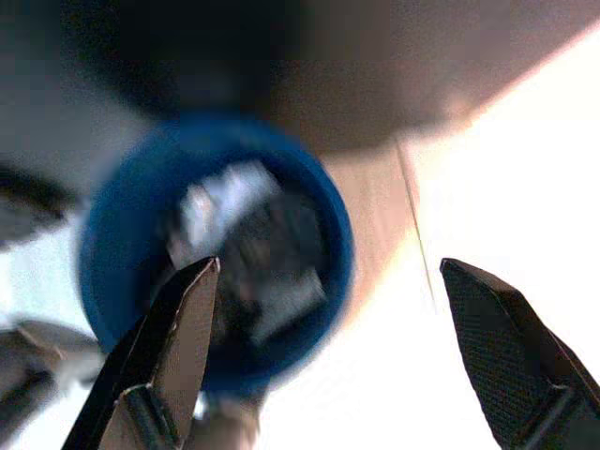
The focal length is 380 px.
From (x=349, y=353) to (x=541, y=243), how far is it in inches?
14.67

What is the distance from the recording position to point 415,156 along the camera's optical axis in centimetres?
63.6

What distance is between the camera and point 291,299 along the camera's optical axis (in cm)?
47.2

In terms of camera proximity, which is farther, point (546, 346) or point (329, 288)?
point (329, 288)

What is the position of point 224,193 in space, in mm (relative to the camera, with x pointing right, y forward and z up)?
(-105, 525, 37)

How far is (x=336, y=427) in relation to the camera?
573 mm

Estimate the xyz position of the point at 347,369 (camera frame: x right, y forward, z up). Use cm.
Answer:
(7.2, 58.0, -22.9)

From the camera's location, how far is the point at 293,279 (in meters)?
0.46

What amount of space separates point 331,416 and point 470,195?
418mm

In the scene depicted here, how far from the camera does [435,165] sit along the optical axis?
25.01 inches

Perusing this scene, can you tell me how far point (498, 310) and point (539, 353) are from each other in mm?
13

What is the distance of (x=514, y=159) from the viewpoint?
2.154 feet

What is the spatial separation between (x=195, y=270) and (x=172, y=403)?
3.2cm

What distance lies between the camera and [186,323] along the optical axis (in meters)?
0.08

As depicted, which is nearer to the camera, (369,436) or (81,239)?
(81,239)

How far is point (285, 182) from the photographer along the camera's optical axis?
0.47 m

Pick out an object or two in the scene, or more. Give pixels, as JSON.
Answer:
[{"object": "blue bin", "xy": [213, 253]}]
